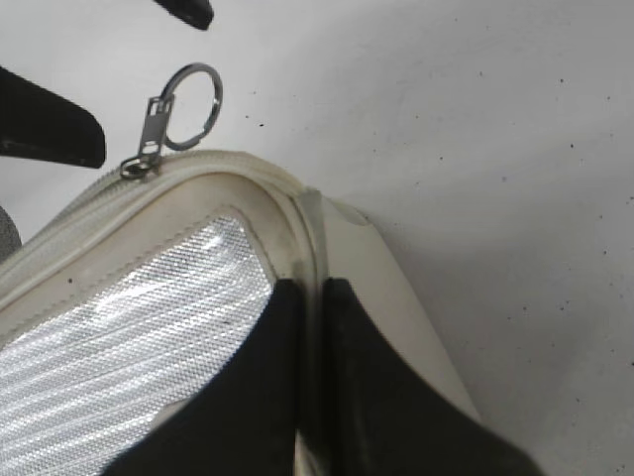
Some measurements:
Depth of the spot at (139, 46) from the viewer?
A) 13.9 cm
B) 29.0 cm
B
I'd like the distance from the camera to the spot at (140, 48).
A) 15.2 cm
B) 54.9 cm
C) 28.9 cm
C
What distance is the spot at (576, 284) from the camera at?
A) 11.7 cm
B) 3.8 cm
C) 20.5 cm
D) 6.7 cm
C
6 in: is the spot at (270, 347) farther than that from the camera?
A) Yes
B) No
B
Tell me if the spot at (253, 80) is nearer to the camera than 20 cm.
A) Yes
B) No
B
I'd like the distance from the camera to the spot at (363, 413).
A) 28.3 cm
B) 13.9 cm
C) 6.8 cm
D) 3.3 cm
C
